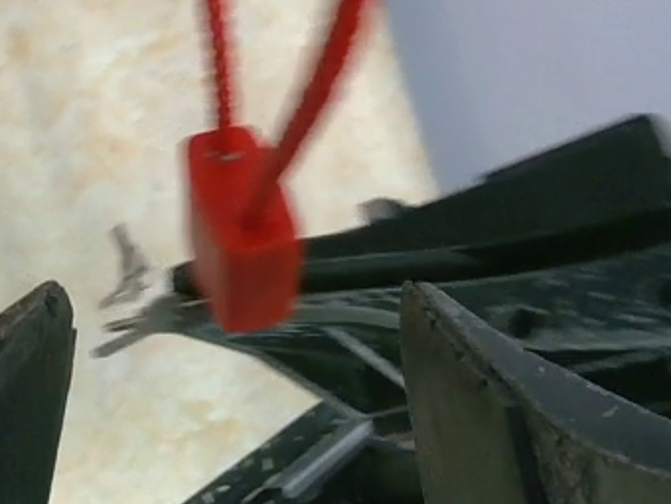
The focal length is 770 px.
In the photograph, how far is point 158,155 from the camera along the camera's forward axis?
0.47 m

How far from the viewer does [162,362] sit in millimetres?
449

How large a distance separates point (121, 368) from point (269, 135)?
0.723ft

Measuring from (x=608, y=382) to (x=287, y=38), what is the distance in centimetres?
46.6

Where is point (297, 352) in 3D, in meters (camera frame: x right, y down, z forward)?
(-0.011, 0.026, 0.207)

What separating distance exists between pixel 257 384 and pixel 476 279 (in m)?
0.34

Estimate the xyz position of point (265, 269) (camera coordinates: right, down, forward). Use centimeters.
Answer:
(-1.4, 0.3, 15.4)

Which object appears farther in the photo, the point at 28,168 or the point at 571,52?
the point at 571,52

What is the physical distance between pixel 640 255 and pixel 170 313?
0.361 ft

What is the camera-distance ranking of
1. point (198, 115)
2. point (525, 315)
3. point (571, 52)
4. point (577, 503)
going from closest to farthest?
point (577, 503), point (525, 315), point (198, 115), point (571, 52)

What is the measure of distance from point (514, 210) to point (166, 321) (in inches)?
3.51

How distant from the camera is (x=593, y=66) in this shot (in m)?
0.70

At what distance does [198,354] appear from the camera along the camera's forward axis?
47.3cm

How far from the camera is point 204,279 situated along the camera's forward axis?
165mm

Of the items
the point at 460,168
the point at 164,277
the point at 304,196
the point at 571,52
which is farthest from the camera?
the point at 460,168

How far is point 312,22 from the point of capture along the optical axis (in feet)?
2.11

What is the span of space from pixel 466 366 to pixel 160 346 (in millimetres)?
363

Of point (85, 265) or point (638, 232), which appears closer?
point (638, 232)

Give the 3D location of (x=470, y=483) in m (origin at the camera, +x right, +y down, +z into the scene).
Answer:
(0.018, 0.031, 0.108)

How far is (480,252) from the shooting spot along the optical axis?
0.20 metres

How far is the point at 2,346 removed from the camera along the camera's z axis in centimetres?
10.4

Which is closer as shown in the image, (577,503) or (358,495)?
(577,503)

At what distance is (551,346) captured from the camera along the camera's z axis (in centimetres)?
18.8
